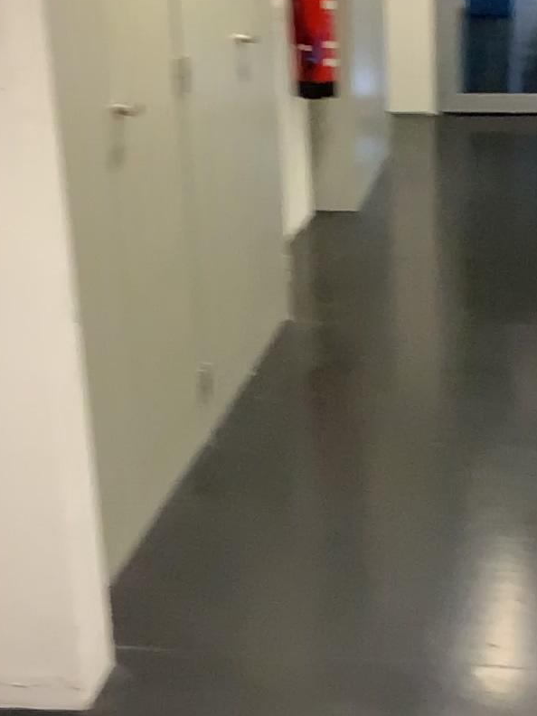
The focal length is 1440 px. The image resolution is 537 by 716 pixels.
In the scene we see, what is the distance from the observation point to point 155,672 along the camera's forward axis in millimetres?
2791

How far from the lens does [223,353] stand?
3.97 m

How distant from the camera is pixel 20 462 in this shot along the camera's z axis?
256 centimetres

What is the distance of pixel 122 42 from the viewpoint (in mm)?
3090

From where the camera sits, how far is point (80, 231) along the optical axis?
9.54 ft

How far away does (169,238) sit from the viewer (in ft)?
11.3

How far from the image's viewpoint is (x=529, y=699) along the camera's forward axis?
2626mm

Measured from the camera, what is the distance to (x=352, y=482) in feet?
11.5
